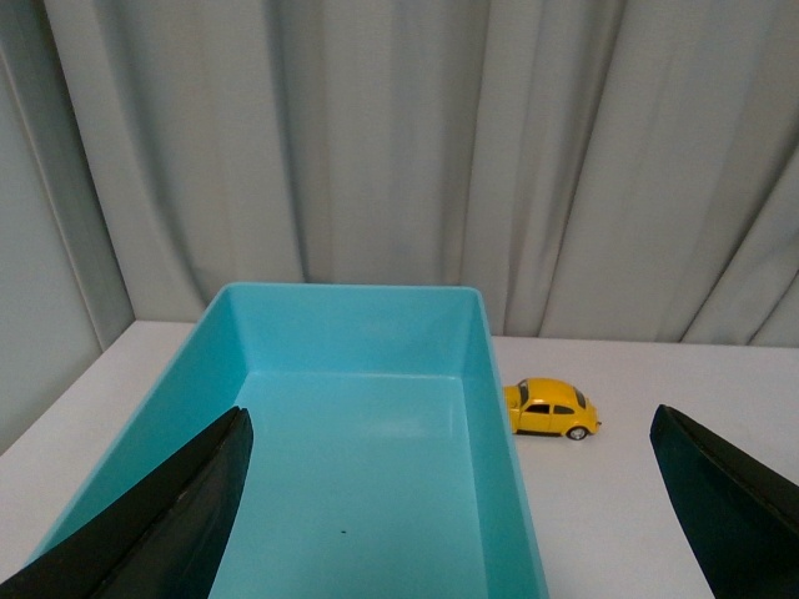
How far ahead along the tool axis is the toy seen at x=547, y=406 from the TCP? Still 25.4cm.
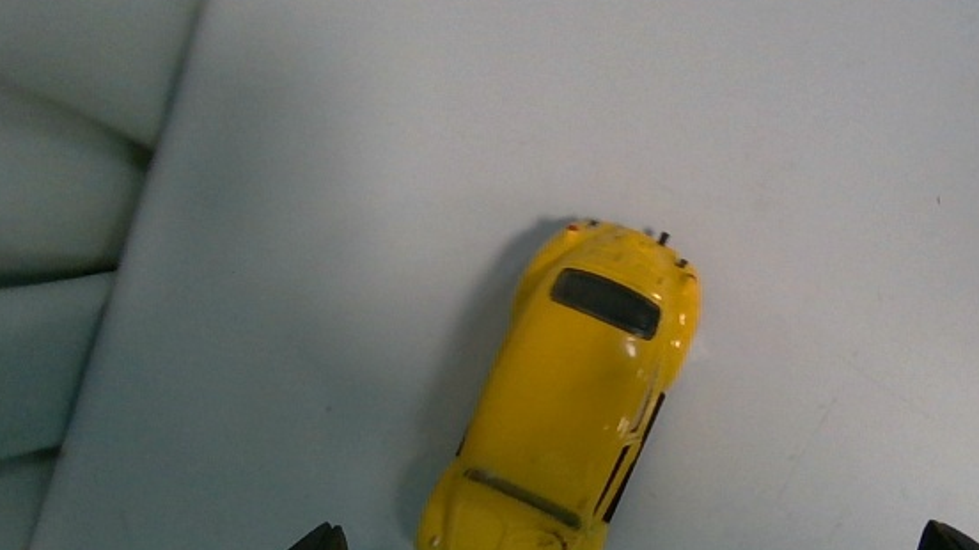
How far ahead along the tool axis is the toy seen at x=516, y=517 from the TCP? Still 5.3cm.
